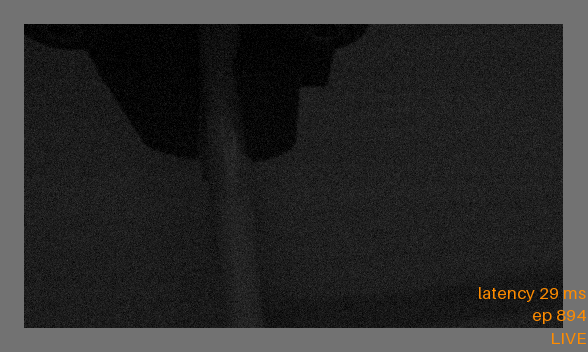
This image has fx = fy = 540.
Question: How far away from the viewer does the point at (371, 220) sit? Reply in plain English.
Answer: The point at (371, 220) is at a depth of 15.1 centimeters.

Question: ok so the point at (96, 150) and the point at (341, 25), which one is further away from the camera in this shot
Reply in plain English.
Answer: Between the point at (96, 150) and the point at (341, 25), the greater distance from the camera belongs to the point at (96, 150).

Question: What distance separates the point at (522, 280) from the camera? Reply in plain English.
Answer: The camera depth at the point at (522, 280) is 17.1 centimeters.

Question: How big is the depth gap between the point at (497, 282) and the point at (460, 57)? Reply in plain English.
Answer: Subtracting the depth of the point at (460, 57) from that of the point at (497, 282) gives 3.9 centimeters.

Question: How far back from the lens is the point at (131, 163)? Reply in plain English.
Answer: In this image, the depth of the point at (131, 163) is roughly 13.1 centimeters.

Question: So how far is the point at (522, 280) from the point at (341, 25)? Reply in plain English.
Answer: The real-world distance between the point at (522, 280) and the point at (341, 25) is approximately 13.1 centimeters.

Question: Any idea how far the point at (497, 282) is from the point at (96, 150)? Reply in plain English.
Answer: The straight-line distance between the point at (497, 282) and the point at (96, 150) is 12.4 centimeters.

